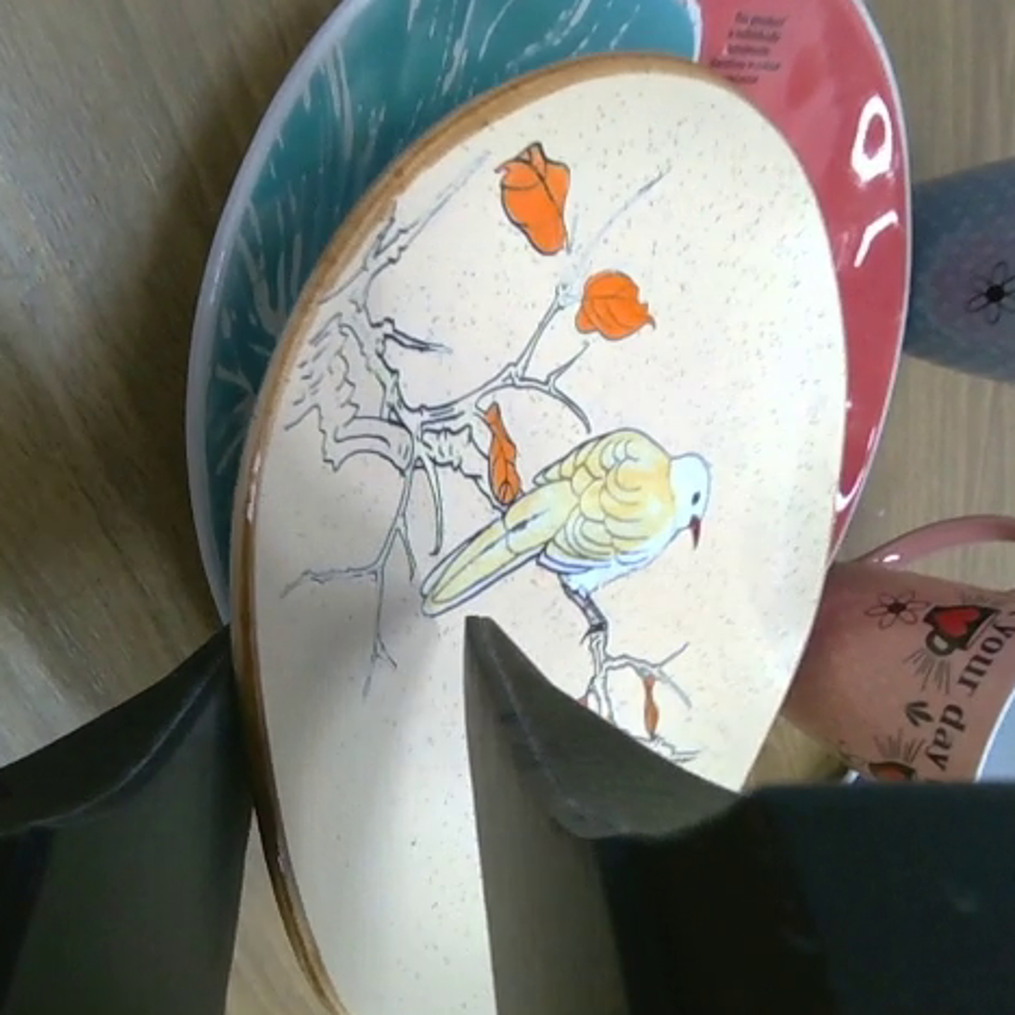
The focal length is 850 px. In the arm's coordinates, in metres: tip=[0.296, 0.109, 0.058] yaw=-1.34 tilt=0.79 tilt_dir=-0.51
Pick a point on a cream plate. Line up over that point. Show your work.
Cream plate: pixel (558, 363)
Where the gripper would land: (366, 637)
Error right in the image: about 0.037 m
Error up in the image: about 0.046 m
Image right, in the arm's axes = (cos(yaw), sin(yaw)) = (cos(-1.34), sin(-1.34)) = (0.229, -0.973)
Image up, in the arm's axes = (-sin(yaw), cos(yaw)) = (0.973, 0.229)
Move = error right * image right + error up * image up = 0.037 * (0.229, -0.973) + 0.046 * (0.973, 0.229) = (0.053, -0.025) m
New position = tip + move = (0.296, 0.109) + (0.053, -0.025) = (0.349, 0.084) m
Length of the move = sqrt(0.053^2 + (-0.025)^2) = 0.059 m
Lined up before the move (within 0.02 m)? 0.059 >= 0.02, so no
